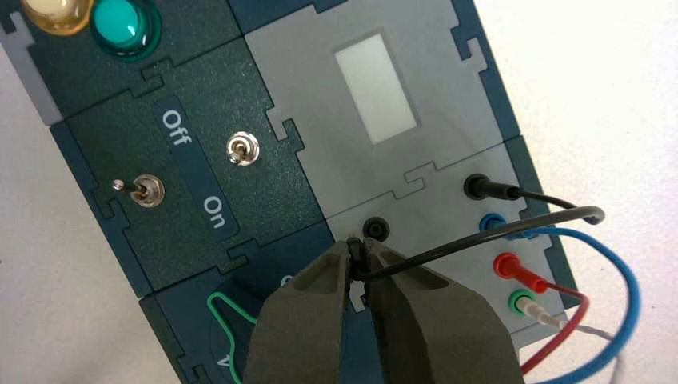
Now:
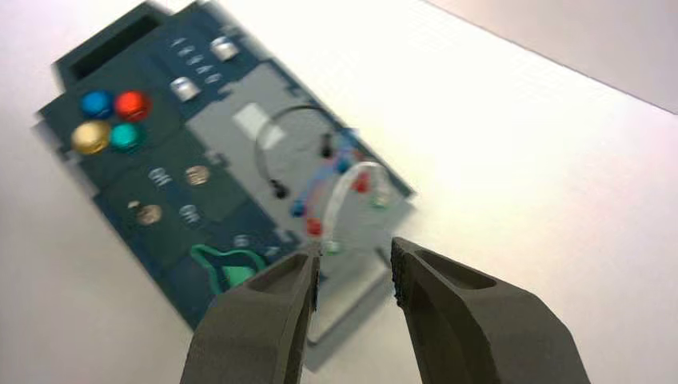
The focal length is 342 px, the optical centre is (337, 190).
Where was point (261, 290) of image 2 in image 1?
on the gripper
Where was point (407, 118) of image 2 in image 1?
[582, 136]
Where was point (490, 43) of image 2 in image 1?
out of view
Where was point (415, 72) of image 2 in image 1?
[635, 49]
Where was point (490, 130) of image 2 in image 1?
out of view
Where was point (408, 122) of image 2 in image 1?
[581, 145]
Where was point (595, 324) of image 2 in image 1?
out of view
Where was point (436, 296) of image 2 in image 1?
on the gripper
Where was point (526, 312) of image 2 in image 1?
on the gripper
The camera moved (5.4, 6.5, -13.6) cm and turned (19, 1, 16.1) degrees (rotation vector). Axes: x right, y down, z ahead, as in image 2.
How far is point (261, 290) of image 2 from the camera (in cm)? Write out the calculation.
Same point in image 1: it moves with the camera, so can't triangulate
Estimated depth ≈ 8.9 cm
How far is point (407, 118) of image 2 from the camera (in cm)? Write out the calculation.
Same point in image 1: (582, 136)
Lens distortion: small
With the camera's turn undone = (582, 136) rotated by (-19, -1, -16.1) degrees = (558, 186)
Shift in x = 558 - 407 = 151 px
Pixels from centre = 558 - 337 = 221 px
Depth = (focal length × move right - pixels from centre × move ahead) / shift = (342 × 5.4 - 221 × (-13.6)) / 151 = (1846.8 - (-3005.6)) / 151 = 4852.4 / 151 = 32.1 cm
